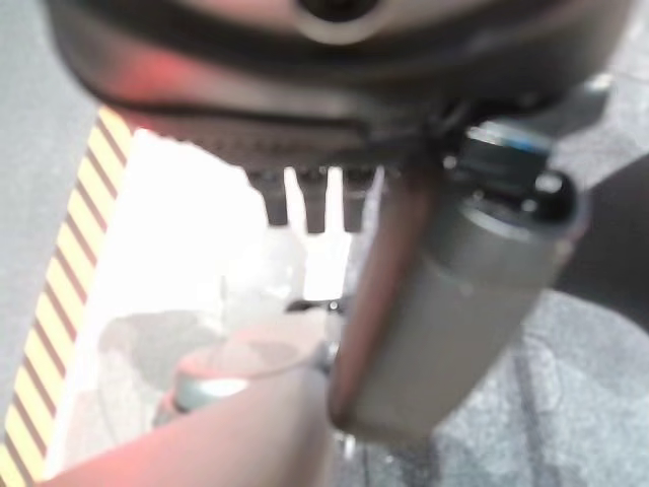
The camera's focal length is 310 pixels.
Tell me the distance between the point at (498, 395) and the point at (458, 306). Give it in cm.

51.2 centimeters.

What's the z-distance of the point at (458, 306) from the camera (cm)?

7.1 centimeters.

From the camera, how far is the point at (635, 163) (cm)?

28.3 centimeters.

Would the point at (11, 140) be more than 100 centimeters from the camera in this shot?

No.

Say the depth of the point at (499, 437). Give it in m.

0.475 meters.

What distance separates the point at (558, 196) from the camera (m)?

0.064 meters.

